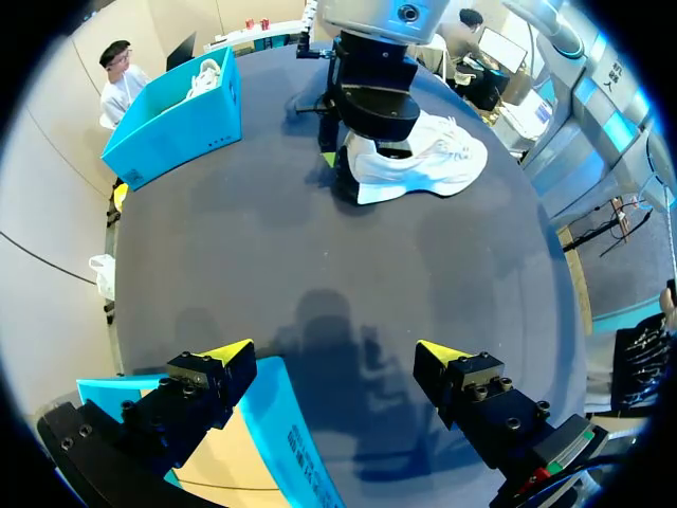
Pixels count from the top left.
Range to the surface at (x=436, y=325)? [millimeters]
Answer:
283
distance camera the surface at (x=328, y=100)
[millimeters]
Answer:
208
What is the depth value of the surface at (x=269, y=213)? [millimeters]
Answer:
330
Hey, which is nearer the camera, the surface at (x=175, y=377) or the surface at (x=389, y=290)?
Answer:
surface at (x=175, y=377)
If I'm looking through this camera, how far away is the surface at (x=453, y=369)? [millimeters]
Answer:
70
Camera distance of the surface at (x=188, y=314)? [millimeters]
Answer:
277
